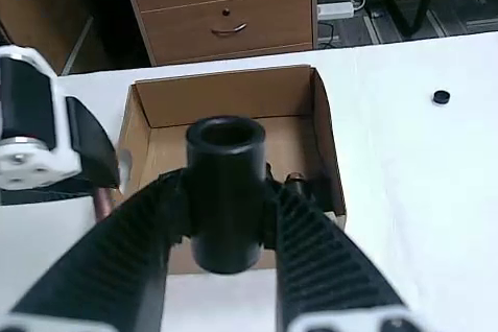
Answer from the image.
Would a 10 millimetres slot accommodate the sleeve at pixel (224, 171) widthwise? No.
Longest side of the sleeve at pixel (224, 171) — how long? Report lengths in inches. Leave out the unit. 1.8
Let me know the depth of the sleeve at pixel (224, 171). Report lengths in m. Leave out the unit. 0.124
